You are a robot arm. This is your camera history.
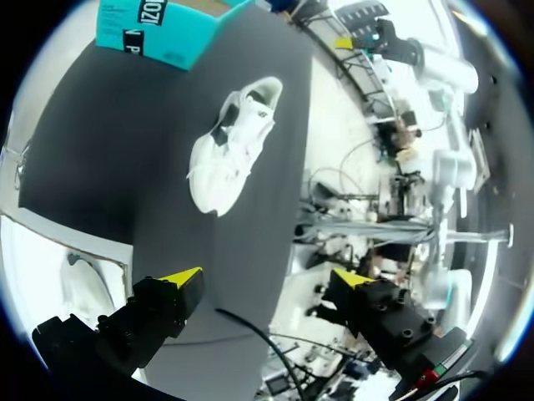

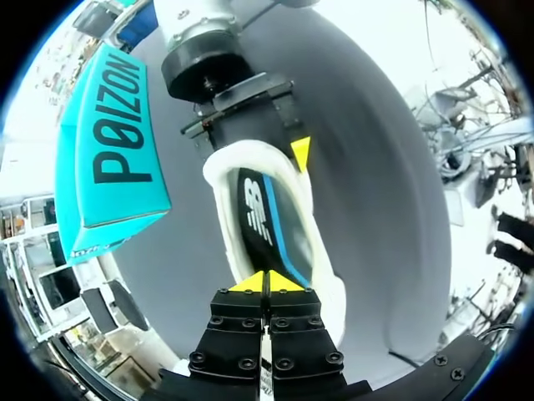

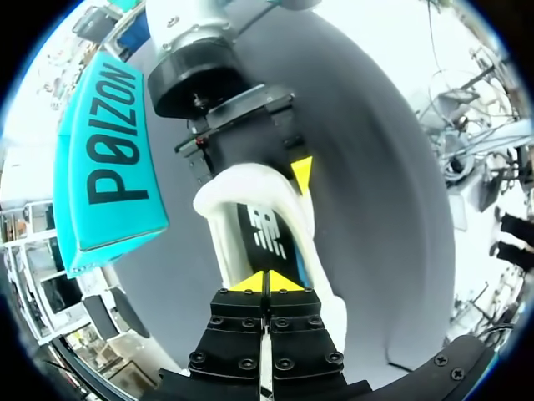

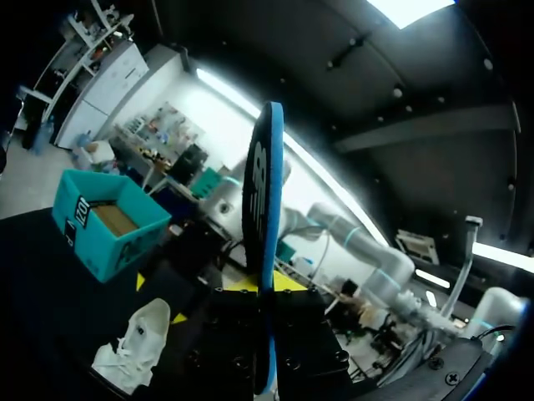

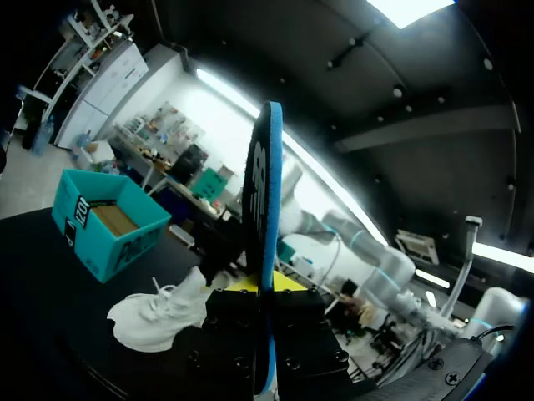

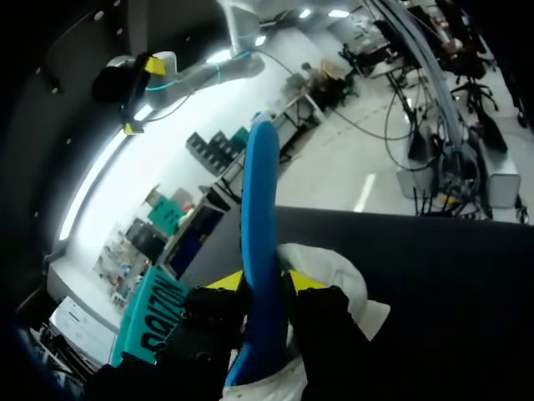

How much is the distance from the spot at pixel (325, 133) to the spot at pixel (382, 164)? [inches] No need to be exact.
approximately 67in
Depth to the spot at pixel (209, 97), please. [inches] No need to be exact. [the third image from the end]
approximately 116in
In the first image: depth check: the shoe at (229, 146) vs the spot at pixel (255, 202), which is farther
the spot at pixel (255, 202)
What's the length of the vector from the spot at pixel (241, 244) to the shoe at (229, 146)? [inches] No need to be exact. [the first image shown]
approximately 8in
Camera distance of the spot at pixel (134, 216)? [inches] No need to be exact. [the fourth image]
approximately 24in
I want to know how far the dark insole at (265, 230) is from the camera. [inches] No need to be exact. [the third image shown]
approximately 7in
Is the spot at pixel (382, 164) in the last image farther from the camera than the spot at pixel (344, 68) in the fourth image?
no
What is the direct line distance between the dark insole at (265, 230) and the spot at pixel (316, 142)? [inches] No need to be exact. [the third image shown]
approximately 5in
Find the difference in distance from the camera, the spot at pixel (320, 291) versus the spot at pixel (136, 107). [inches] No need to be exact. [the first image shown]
approximately 70in
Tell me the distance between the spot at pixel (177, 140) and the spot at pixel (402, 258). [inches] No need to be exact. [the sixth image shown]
approximately 126in
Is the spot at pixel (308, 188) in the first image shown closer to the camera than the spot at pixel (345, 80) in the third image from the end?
yes
